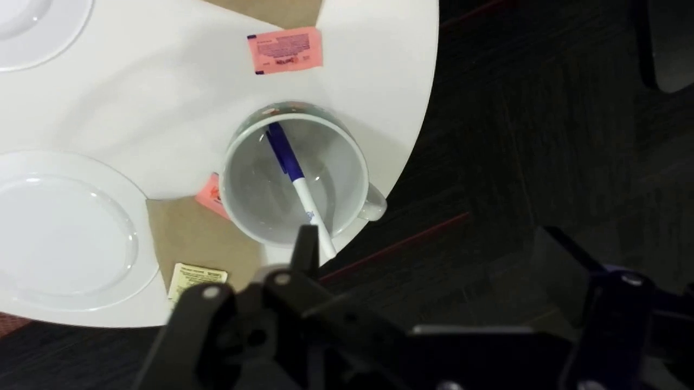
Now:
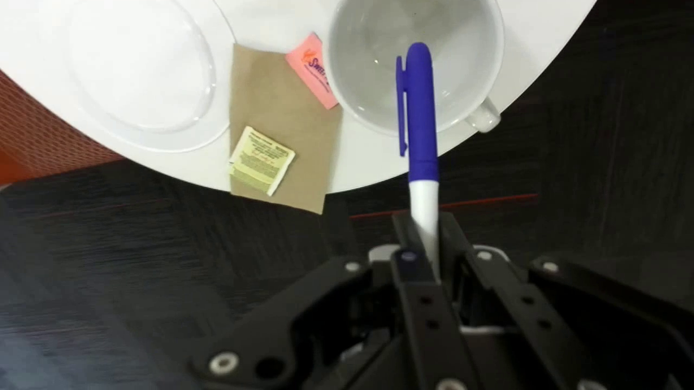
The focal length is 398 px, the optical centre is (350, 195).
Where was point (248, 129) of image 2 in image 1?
[178, 265]
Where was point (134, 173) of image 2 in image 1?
hidden
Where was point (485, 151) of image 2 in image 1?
[413, 188]
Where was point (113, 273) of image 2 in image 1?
out of view
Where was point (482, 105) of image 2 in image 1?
[367, 200]
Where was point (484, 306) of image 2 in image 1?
on the gripper
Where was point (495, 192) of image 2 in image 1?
[432, 220]
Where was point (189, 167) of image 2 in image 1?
[130, 314]
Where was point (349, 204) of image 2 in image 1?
hidden
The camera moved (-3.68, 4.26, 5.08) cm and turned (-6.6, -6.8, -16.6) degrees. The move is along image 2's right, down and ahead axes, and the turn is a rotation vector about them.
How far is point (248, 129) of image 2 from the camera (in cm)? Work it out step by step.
Match in image 1: (178, 265)
Lens distortion: small
With the camera's turn undone = (178, 265) rotated by (6.6, 6.8, 16.6) degrees = (226, 174)
Disparity in y = 174 − 129 = 45 px
Pixels from centre = 174 − 195 = -21 px
Depth = (focal length × move down − pixels from centre × move ahead) / disparity = (398 × 4.26 − (-21) × 5.08) / 45 = (1695.48 − (-106.68)) / 45 = 1802.16 / 45 = 40.0 cm
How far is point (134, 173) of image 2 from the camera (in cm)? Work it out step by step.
Match in image 1: hidden, so can't triangulate
Estimated depth ≈ 130.4 cm
